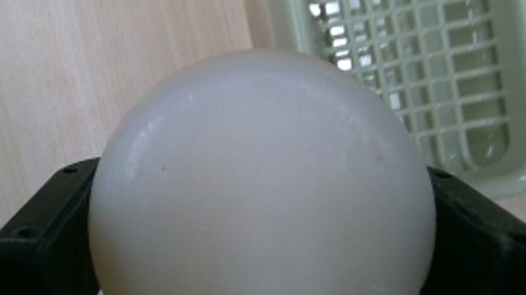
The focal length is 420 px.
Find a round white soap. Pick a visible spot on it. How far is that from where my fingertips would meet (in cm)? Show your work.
Where the fingertips would meet: pixel (240, 177), depth ≈ 11.2 cm
Round white soap: pixel (263, 216), depth ≈ 6.9 cm
Ahead = object depth - fingertip depth = 6.9 - 11.2 = -4.3 cm
Right of the fingertips ≈ 0.0 cm
Down from the fingertips ≈ 0.4 cm
Total distance = sqrt(ahead^2 + right^2 + down^2) = sqrt((-4.3)^2 + 0.0^2 + 0.4^2) = 4.3 cm
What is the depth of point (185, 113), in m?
0.070
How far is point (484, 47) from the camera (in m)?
0.160
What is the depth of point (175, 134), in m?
0.070
